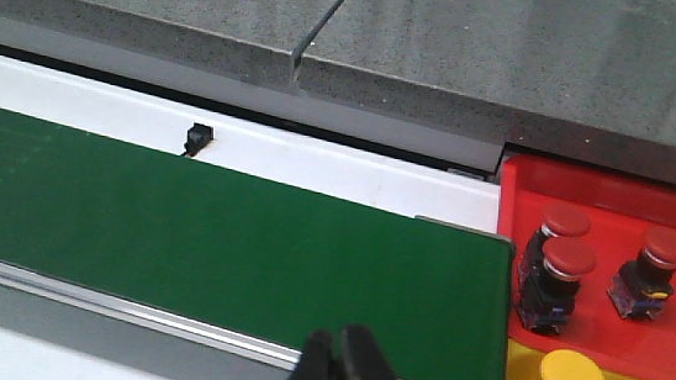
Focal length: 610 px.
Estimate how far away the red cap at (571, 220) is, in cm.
45.1
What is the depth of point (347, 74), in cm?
59.7
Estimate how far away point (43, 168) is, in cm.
46.3
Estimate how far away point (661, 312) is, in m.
0.51
